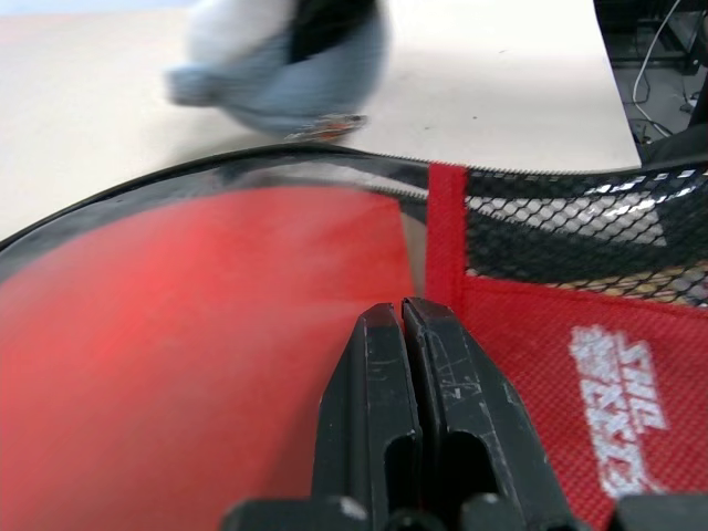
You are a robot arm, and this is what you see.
Pick the nearer of point (420, 231) and point (347, 164). Reply in plain English. Point (420, 231), by the look of it.
What's the distance to point (538, 341) from the camera position? Reply in plain English. Approximately 10.7 cm.
Distance from point (420, 231) to point (249, 170)? Reply in plain English. It comes to 6.7 cm.
Distance from camera to point (174, 169) minus distance to point (632, 394): what is it? Reply in plain English. 6.9 cm, approximately.
Estimate the camera's range to point (249, 170). Reply in plain English. The depth is 15.5 cm.
Measure the straight-line distance from point (174, 169) to point (538, 341). Reply in plain English. I'd say 14.0 cm.
i need the depth for point (438, 212)
Reply in plain English. Depth: 13.2 cm.
